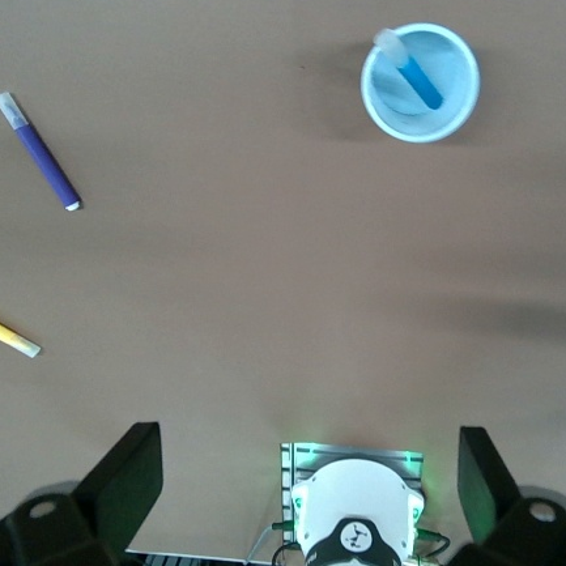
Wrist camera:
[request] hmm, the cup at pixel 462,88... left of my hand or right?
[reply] right
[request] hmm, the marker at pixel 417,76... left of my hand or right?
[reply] right
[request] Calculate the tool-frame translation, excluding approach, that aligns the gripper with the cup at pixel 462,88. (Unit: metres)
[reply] right: 0.110 m and up: 0.169 m
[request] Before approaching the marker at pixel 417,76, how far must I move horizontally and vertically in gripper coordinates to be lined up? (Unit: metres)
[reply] right: 0.072 m and up: 0.178 m
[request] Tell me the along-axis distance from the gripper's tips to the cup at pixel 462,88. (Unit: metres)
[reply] 0.283 m
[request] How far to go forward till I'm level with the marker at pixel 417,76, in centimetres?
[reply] 28.2 cm
